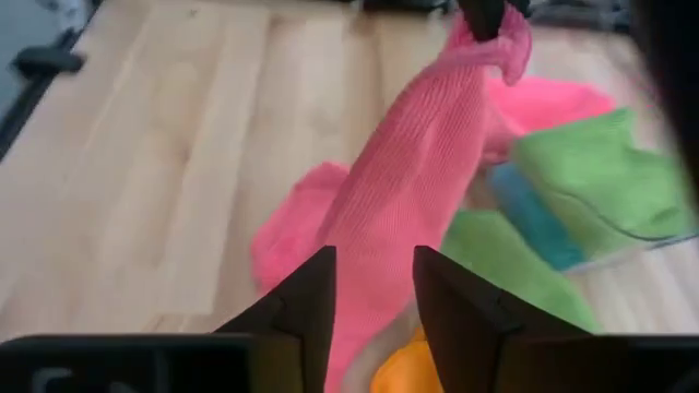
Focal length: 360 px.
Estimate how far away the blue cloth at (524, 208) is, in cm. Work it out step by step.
True span: about 10.2 cm
Edges: (493, 170), (572, 267)
Span in the image = sqrt((572 - 493)^2 + (267 - 170)^2) = 125 px
Depth = focal length * true span / span in the image = 360 * 10.2 / 125 = 29.4 cm
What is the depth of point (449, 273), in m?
0.09
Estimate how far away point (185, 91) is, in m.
0.36
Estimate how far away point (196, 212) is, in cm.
29.4
